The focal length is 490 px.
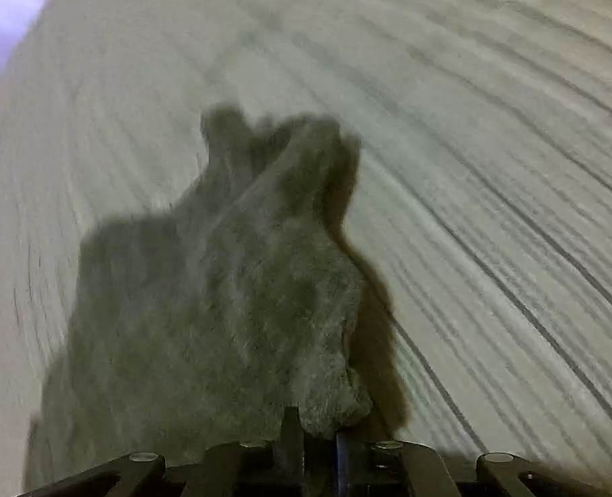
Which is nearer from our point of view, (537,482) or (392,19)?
(537,482)

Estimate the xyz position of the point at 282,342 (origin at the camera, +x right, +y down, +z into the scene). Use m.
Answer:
(-0.007, 0.026, 0.137)

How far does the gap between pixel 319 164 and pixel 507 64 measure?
0.232 ft

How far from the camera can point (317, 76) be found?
7.90 inches

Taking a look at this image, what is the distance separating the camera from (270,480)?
8.5cm

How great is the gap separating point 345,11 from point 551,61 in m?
0.10

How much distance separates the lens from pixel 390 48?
0.591ft

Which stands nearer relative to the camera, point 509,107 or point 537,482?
point 537,482

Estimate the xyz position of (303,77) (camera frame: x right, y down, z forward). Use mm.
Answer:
(-1, -73, 206)

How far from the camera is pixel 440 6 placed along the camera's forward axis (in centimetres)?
17.1

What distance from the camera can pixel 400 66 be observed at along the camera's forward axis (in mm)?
174

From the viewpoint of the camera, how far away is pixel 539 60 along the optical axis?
13.8 centimetres

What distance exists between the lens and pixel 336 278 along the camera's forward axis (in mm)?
141

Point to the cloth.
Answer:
(216, 301)

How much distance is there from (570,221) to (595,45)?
6.0cm

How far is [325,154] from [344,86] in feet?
0.14

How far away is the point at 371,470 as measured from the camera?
9.1cm

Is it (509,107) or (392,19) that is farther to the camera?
(392,19)
